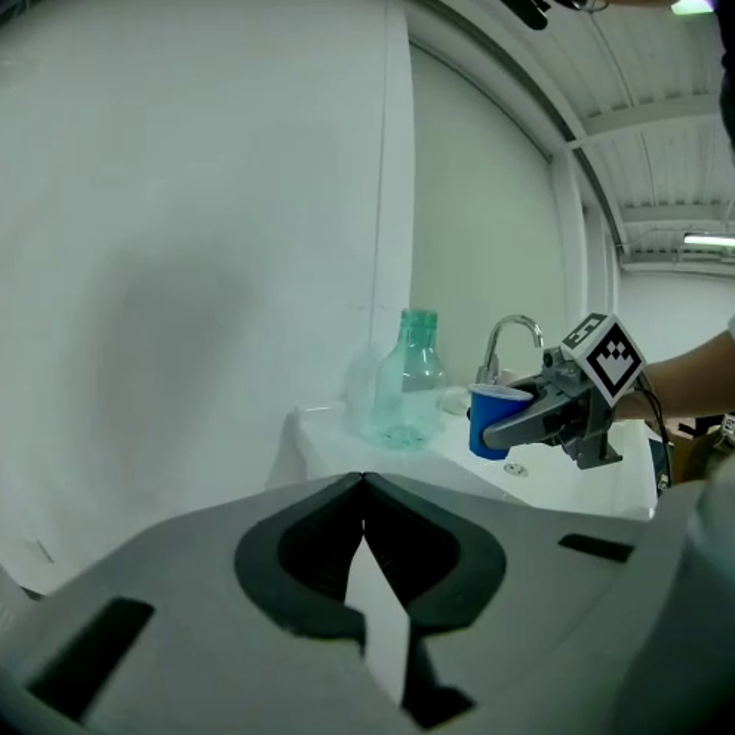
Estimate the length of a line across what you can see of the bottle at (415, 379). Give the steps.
Actual size ≈ 12.1 cm
Edges: (376, 375), (444, 383)
Size in pixels = √((444 − 376)² + (383 − 375)²) = 68 px
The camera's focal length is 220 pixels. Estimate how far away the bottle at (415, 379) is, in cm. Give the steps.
Distance = focal length × actual size ÷ size in pixels = 220 × 12.1 ÷ 68 = 39.1 cm
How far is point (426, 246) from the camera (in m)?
0.694
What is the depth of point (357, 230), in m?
0.423
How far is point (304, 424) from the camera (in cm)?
39.1
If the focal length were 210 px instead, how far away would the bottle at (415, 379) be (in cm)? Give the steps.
Distance = focal length × actual size ÷ size in pixels = 210 × 12.1 ÷ 68 = 37.4 cm
